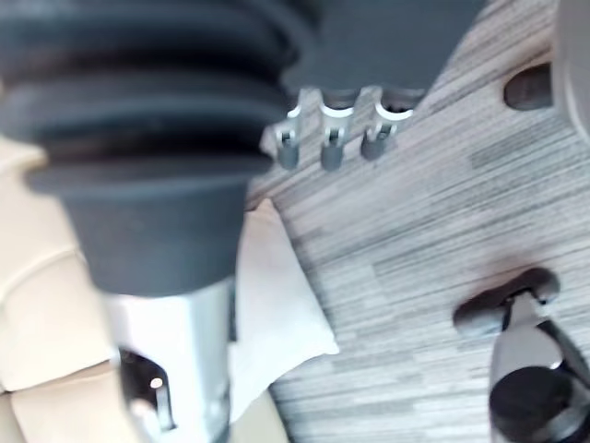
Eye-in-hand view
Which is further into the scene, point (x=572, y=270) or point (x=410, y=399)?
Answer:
point (x=410, y=399)
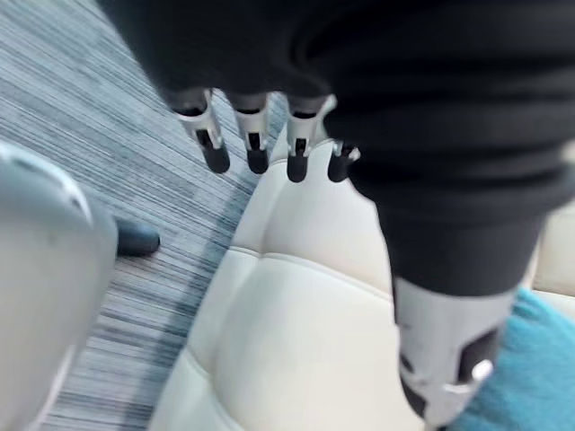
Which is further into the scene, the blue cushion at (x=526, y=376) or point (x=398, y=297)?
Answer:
blue cushion at (x=526, y=376)
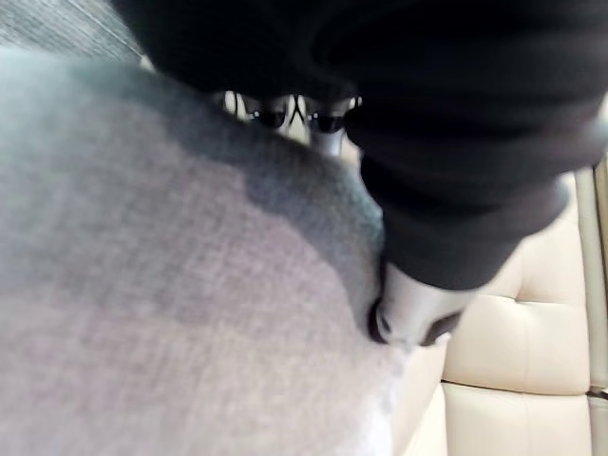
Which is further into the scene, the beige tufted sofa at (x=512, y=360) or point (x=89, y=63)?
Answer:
beige tufted sofa at (x=512, y=360)
